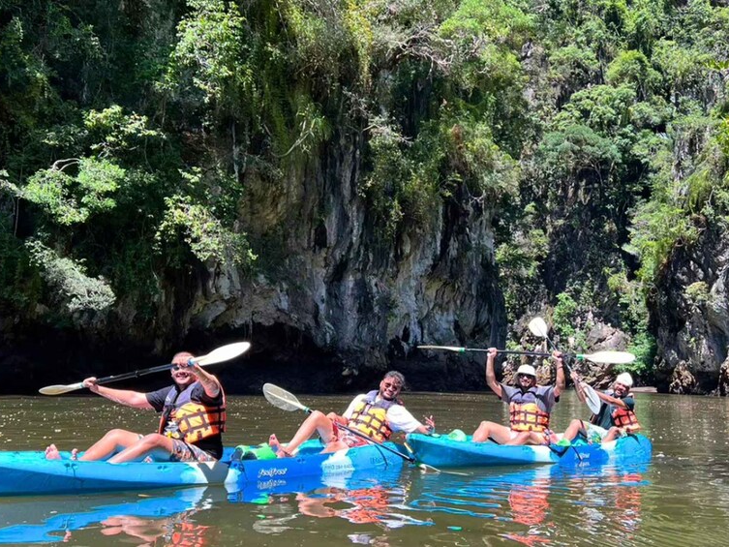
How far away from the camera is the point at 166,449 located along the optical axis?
21.7 feet

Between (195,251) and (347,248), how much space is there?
7.37m

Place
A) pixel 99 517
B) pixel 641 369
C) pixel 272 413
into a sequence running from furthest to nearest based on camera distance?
pixel 641 369 > pixel 272 413 > pixel 99 517

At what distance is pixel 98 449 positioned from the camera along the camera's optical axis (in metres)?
6.39

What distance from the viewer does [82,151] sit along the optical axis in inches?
645

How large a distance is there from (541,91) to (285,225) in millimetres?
18850

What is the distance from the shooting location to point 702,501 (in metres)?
6.74

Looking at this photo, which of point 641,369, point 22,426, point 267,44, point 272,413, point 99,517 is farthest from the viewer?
point 641,369

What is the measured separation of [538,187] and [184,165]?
2380 cm

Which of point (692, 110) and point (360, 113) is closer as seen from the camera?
point (360, 113)

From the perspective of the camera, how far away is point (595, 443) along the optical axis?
9572 mm

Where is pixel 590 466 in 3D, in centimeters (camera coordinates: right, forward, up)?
(245, 915, -209)

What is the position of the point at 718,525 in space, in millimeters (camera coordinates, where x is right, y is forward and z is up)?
(2434, 5787, -1729)

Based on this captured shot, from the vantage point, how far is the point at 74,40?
16825 millimetres

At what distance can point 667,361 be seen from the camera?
3174 cm

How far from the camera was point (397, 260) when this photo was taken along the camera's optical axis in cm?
2575

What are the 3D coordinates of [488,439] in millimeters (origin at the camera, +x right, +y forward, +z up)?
(1367, 9290, -1825)

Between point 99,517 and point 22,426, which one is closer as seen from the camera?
point 99,517

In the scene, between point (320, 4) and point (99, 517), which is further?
point (320, 4)

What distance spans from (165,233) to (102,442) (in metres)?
11.1

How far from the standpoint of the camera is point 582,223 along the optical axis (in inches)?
1521

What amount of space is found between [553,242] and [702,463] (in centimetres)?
3084

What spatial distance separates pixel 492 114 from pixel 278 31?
9.19 metres
